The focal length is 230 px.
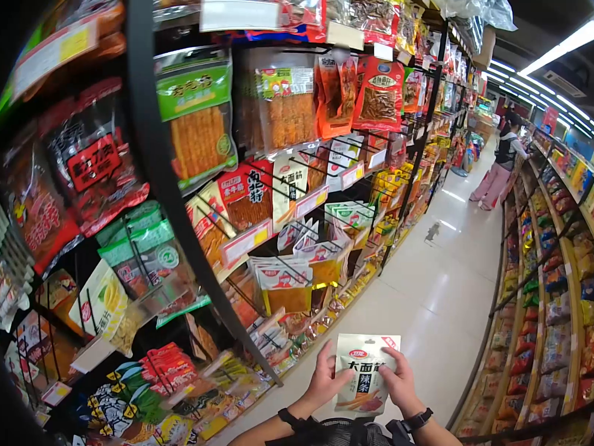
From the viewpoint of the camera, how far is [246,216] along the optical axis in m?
0.68

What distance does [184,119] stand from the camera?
1.098ft

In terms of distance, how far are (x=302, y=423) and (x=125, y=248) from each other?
540 mm

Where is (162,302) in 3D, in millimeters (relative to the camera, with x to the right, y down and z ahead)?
(-346, 198, 483)

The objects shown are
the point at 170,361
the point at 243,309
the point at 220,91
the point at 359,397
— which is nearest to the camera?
the point at 220,91

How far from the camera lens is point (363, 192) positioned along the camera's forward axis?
1.54 metres

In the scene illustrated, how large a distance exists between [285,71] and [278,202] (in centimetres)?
39.1

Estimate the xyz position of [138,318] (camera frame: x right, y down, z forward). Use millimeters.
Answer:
(-410, 236, 438)

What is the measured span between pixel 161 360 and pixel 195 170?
1.704 feet

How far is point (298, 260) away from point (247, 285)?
199 millimetres

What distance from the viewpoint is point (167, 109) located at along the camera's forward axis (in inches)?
11.90

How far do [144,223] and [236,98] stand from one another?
368 millimetres

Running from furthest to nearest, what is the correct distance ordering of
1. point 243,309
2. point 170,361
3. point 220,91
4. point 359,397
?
point 243,309 > point 170,361 > point 359,397 > point 220,91

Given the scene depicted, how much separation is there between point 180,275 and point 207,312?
0.34m

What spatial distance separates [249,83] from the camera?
1.385 feet

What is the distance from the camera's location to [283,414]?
1.188 feet

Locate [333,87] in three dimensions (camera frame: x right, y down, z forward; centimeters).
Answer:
(8.6, -35.1, 51.2)

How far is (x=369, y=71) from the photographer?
0.53 metres

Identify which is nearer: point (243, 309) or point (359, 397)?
point (359, 397)

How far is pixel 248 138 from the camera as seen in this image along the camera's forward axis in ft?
1.71

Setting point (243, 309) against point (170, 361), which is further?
point (243, 309)

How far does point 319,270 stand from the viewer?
0.92 meters
